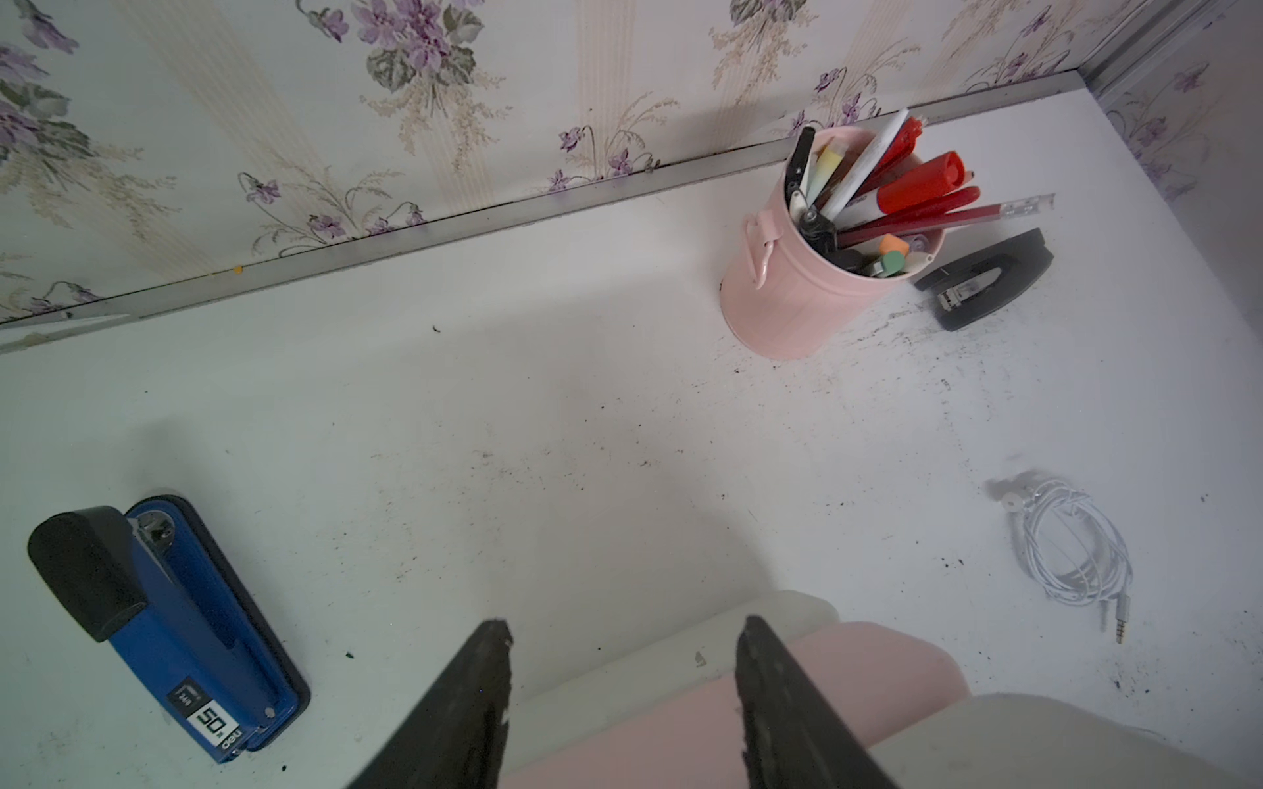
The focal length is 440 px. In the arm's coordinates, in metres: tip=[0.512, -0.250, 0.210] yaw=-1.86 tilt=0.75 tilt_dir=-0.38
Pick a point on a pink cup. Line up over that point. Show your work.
Pink cup: pixel (807, 300)
Spot straight below the gripper: (597, 562)
Offset right in the picture ≈ 0.120 m
Offset up in the picture ≈ 0.141 m
Picture right, in the arm's axes = (cos(yaw), sin(yaw)) = (cos(-1.86), sin(-1.86)) = (-0.285, -0.958)
Picture up, in the arm's axes = (-sin(yaw), cos(yaw)) = (0.958, -0.285)
Move = offset right · picture right + offset up · picture up = 0.120 · (-0.285, -0.958) + 0.141 · (0.958, -0.285) = (0.101, -0.155) m
New position = tip + move = (0.512, -0.250) + (0.101, -0.155) = (0.613, -0.405) m
Length of the move = √(0.101² + (-0.155)²) = 0.185 m
Lined up to begin with (within 0.02 m)? 0.185 ≥ 0.02, so no
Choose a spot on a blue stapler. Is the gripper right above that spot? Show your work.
Blue stapler: pixel (171, 629)
Spot straight below the gripper: (597, 562)
Offset right in the picture ≈ -0.217 m
Offset up in the picture ≈ -0.026 m
Picture right, in the arm's axes = (cos(yaw), sin(yaw)) = (cos(-1.86), sin(-1.86)) = (-0.285, -0.958)
Picture up, in the arm's axes = (-sin(yaw), cos(yaw)) = (0.958, -0.285)
Move = offset right · picture right + offset up · picture up = -0.217 · (-0.285, -0.958) + (-0.026) · (0.958, -0.285) = (0.037, 0.215) m
New position = tip + move = (0.512, -0.250) + (0.037, 0.215) = (0.549, -0.035) m
Length of the move = √(0.037² + 0.215²) = 0.218 m
Lined up (within 0.02 m)? 0.218 ≥ 0.02, so no
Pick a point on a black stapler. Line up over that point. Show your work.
Black stapler: pixel (983, 280)
Spot straight below the gripper: (597, 562)
Offset right in the picture ≈ 0.302 m
Offset up in the picture ≈ 0.196 m
Picture right, in the arm's axes = (cos(yaw), sin(yaw)) = (cos(-1.86), sin(-1.86)) = (-0.285, -0.958)
Picture up, in the arm's axes = (-sin(yaw), cos(yaw)) = (0.958, -0.285)
Move = offset right · picture right + offset up · picture up = 0.302 · (-0.285, -0.958) + 0.196 · (0.958, -0.285) = (0.102, -0.345) m
New position = tip + move = (0.512, -0.250) + (0.102, -0.345) = (0.614, -0.595) m
Length of the move = √(0.102² + (-0.345)²) = 0.360 m
Lined up to begin with (within 0.02 m)? 0.360 ≥ 0.02, so no
